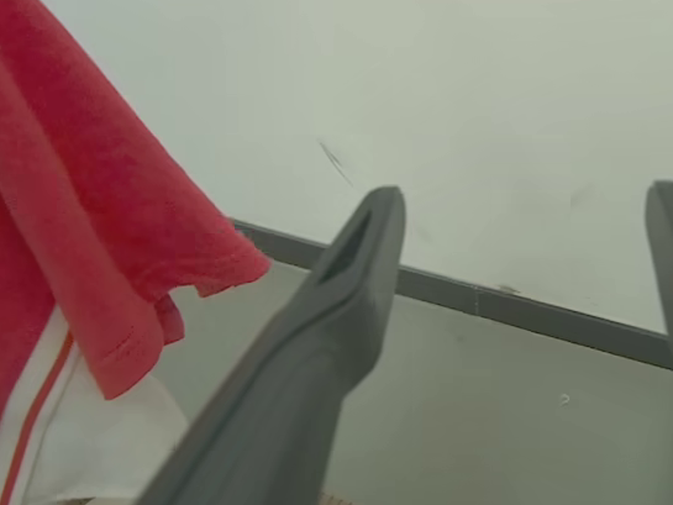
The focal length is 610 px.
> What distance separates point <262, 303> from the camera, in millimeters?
729 millimeters from the camera.
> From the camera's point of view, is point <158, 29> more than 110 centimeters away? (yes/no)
no
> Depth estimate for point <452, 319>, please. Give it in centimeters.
Looks like 66.3 centimeters.
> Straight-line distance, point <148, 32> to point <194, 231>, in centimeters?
Somewhere around 43.4 centimeters.
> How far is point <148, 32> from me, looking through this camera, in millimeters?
The camera is 636 millimeters from point <148, 32>.
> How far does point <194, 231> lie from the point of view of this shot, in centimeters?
27.4 centimeters from the camera.
